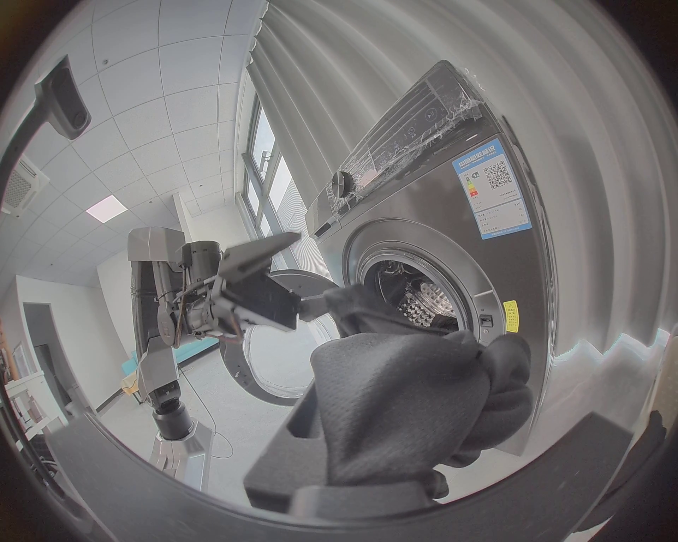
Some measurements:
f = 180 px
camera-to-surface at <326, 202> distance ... 47.2 centimeters
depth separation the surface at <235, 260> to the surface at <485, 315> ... 11.5 centimeters
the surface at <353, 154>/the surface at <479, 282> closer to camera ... the surface at <479, 282>
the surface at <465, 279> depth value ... 25.5 centimeters
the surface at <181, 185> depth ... 236.6 centimeters
